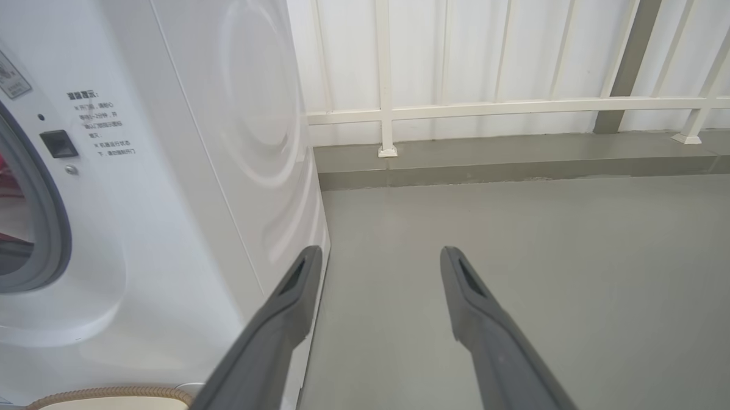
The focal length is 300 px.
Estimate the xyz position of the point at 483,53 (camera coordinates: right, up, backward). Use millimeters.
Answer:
(401, 512, -1007)

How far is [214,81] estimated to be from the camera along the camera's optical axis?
0.284 metres

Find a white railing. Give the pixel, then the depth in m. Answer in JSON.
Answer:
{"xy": [499, 103], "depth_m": 1.021}

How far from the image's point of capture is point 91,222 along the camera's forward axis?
10.78 inches

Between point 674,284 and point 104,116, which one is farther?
point 674,284

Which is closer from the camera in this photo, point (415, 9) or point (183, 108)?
point (183, 108)

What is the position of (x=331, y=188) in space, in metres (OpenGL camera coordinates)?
(-0.122, 0.056, -1.070)

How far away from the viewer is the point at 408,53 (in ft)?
3.319

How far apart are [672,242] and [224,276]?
985 mm

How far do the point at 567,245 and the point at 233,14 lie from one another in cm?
82.3

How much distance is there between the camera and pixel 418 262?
28.83 inches

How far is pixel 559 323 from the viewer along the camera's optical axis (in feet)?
1.837

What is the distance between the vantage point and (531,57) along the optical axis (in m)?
1.002

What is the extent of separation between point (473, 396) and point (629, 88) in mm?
1166

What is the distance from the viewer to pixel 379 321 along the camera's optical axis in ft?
1.979

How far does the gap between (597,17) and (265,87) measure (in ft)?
3.652

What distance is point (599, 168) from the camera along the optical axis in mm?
983

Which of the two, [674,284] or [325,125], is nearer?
[674,284]
